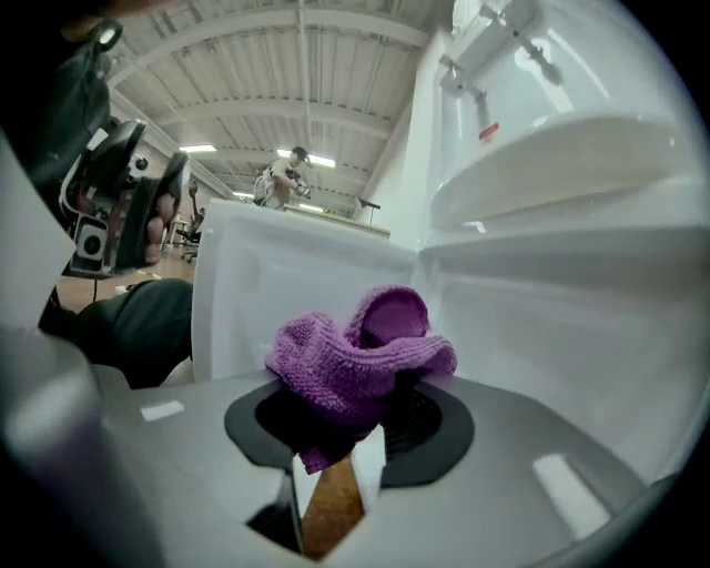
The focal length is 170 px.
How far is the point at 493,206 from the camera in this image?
10.1 cm

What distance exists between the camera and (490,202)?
3.97 inches

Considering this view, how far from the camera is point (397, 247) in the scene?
0.21 metres

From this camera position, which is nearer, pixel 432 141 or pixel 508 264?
pixel 508 264

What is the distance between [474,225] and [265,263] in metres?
0.23

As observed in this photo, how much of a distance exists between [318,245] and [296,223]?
1.54 inches

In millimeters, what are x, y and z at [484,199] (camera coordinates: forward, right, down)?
(105, 101, -63)

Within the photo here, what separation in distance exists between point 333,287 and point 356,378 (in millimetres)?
168

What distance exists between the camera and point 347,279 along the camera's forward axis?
9.01 inches

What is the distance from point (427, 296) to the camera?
0.718 ft

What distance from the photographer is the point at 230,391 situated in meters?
0.06

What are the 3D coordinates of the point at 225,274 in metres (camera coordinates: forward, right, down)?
(0.176, -0.156, -0.007)

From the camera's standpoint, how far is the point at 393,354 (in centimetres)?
6.9

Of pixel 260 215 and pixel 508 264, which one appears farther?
pixel 260 215

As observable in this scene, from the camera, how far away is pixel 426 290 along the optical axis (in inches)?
8.62

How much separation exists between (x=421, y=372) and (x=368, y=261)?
163 mm
